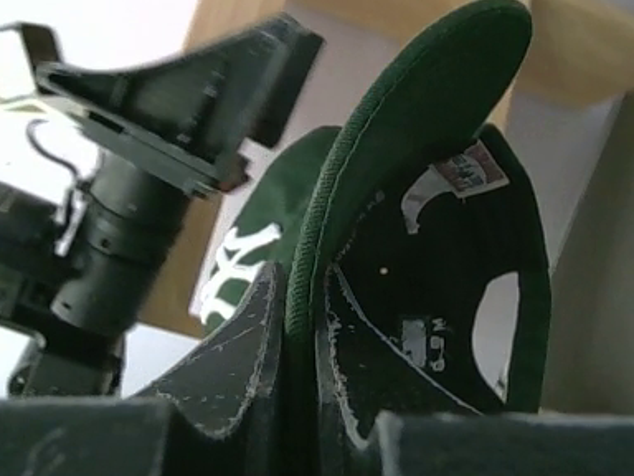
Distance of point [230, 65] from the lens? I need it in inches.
11.8 inches
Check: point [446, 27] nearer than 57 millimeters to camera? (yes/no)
no
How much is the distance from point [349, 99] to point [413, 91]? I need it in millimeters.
652 millimeters
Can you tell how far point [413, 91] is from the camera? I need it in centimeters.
14.3 centimeters
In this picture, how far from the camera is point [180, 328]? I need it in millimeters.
484 millimeters
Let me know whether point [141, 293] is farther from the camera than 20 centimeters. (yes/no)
yes
